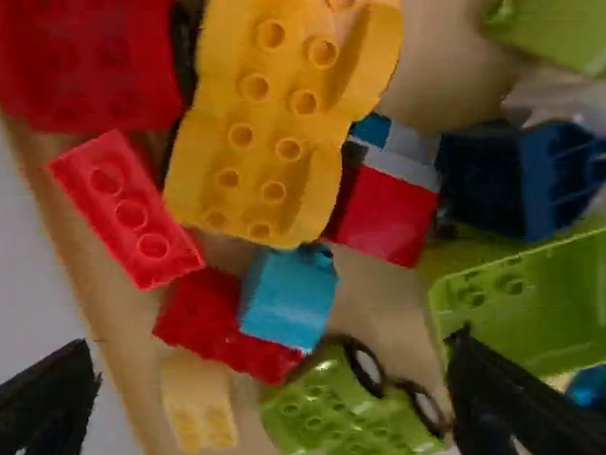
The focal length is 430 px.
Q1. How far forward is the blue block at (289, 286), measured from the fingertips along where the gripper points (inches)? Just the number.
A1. 2.7

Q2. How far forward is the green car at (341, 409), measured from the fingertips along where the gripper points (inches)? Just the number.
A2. 3.0

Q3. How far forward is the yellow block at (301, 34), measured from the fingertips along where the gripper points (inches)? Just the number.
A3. 2.7

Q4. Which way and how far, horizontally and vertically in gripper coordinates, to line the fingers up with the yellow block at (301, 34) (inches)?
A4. 0.4 right, 2.5 up

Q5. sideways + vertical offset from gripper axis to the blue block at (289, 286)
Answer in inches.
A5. 0.3 right, 1.2 down

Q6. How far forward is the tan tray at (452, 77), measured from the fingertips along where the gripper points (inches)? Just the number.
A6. 3.7

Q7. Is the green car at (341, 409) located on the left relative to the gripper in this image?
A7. nope

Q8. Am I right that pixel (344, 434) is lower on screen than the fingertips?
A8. yep

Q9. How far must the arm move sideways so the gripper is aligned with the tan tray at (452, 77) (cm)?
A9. 6.8 right

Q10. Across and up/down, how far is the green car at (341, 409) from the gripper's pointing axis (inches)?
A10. 1.4 right, 4.4 down

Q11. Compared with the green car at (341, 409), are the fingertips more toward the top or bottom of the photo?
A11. top

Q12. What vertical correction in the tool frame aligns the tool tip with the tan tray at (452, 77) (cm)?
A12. 4.6 up

